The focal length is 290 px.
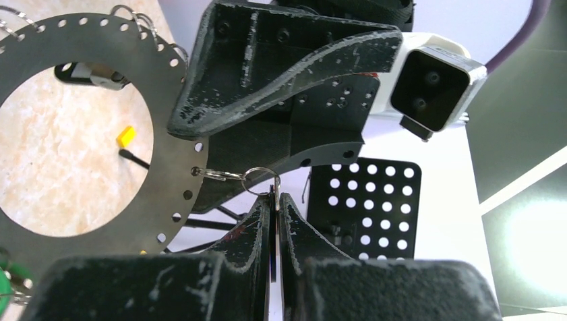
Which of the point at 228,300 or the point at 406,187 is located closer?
the point at 228,300

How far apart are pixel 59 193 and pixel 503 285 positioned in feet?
9.00

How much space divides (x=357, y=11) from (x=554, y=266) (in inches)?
108.59

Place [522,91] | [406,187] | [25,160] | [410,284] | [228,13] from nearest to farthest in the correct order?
1. [410,284]
2. [228,13]
3. [25,160]
4. [406,187]
5. [522,91]

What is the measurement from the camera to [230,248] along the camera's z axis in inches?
3.22

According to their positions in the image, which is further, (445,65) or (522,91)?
(522,91)

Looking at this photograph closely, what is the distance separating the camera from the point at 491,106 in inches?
83.31

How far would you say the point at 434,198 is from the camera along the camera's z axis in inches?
34.16

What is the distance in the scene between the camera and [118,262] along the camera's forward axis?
1.31 inches

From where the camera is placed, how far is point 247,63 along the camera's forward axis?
0.439 feet

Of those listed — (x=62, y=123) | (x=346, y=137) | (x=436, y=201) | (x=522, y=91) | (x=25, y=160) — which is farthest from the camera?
(x=522, y=91)

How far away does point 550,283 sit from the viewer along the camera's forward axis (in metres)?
2.03

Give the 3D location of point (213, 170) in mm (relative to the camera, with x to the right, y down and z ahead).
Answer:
(-38, 6, 160)

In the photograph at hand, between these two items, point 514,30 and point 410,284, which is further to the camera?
point 514,30

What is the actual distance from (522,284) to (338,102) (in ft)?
8.97

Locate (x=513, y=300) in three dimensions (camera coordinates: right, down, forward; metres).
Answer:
(1.660, 1.010, 2.070)

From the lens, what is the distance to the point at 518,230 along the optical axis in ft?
7.16

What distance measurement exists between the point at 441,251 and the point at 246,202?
0.57m

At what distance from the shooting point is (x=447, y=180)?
0.89 meters

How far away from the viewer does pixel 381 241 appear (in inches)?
27.32

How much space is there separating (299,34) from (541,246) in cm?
279.6

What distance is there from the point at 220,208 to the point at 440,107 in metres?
0.58

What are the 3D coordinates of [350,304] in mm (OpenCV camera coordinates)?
(7, 15, 30)
